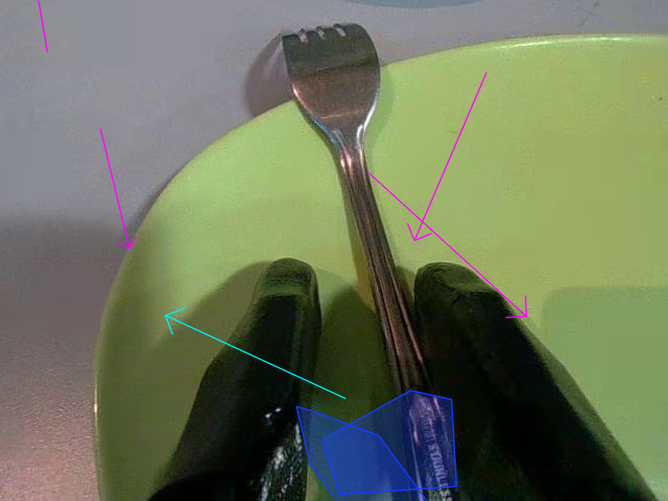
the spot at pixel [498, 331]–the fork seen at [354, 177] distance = 0.060 metres.
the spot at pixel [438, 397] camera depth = 0.084 metres.
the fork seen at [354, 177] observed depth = 0.115 metres.
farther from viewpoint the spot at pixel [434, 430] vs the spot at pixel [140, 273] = The spot at pixel [140, 273].
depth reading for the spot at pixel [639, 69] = 0.127 metres.
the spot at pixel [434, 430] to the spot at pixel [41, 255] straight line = 0.102 metres.
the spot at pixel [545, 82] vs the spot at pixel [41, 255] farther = The spot at pixel [545, 82].
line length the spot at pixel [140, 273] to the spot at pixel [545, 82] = 0.128 metres.
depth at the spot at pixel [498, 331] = 0.068 metres.
